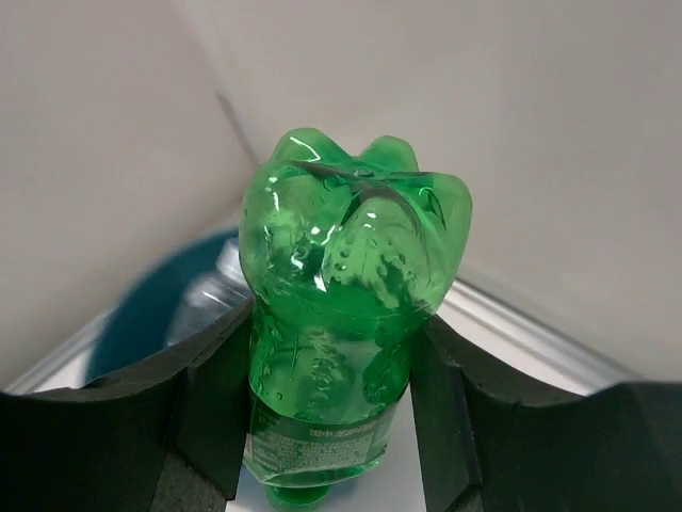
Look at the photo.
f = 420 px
Which is at a greater distance from the camera, the surface at (x=76, y=332) or the green bottle seen at (x=346, y=309)? Not visible? Then just say can't see it.
the surface at (x=76, y=332)
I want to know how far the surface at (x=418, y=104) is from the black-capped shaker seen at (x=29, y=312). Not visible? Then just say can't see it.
can't see it
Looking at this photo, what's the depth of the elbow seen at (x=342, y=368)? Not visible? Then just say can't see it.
can't see it
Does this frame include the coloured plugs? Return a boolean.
false
